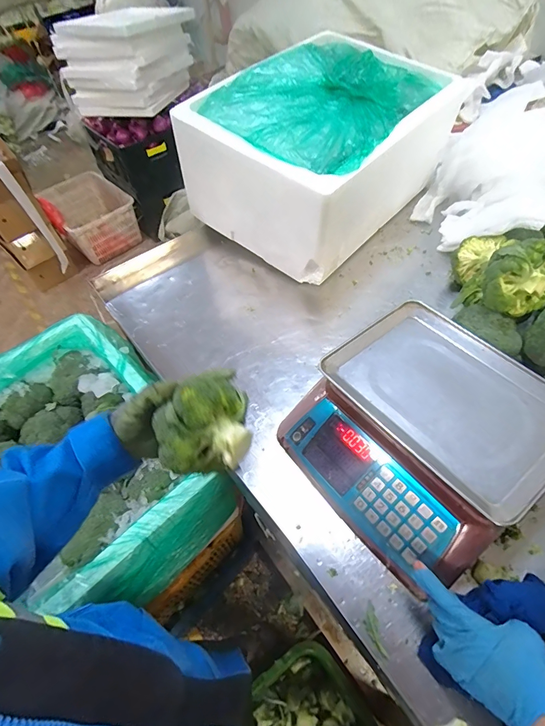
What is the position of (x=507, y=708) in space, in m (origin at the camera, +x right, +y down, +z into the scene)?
(0.230, 0.339, 0.371)

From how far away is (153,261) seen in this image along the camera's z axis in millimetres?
954

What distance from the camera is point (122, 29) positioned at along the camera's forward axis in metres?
1.417

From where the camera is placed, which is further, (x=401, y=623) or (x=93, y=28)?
(x=93, y=28)

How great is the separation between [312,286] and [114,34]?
4.539 feet

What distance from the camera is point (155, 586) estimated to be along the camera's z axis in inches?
26.12

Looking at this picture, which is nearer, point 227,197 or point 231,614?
point 227,197

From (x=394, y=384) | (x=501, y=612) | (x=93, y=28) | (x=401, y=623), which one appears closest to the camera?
(x=501, y=612)

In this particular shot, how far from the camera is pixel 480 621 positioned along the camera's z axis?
0.410 metres

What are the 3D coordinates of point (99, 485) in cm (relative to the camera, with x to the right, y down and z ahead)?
(-19.6, 14.0, 43.0)

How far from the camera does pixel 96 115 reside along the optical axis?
1896mm

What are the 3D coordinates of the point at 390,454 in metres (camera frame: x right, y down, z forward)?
(0.169, 0.132, 0.541)

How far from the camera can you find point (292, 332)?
790mm

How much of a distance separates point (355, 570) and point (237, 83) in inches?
37.77

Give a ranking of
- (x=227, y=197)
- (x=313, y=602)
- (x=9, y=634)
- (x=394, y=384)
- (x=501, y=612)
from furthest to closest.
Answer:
(x=313, y=602) → (x=227, y=197) → (x=394, y=384) → (x=501, y=612) → (x=9, y=634)

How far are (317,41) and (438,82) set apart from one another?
0.316 m

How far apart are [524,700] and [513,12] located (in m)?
1.822

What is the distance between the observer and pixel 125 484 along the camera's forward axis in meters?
0.699

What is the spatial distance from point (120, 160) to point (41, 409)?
70.32 inches

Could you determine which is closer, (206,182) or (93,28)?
(206,182)

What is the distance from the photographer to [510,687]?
1.232ft

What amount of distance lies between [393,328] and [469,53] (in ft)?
3.859

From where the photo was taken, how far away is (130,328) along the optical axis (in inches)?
32.34
